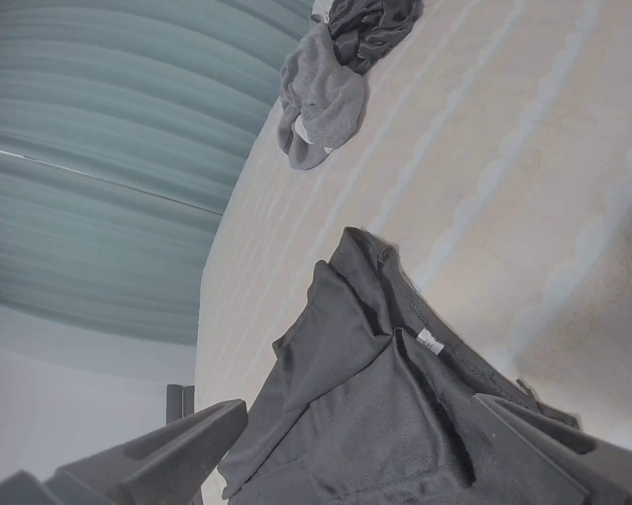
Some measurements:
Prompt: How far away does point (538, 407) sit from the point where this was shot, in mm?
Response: 72mm

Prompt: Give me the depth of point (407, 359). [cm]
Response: 14.5cm

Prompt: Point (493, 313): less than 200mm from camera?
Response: yes

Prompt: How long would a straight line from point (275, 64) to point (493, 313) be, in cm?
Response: 159.8cm

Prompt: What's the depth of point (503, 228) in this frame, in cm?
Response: 11.9cm

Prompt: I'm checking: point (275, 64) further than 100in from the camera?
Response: no

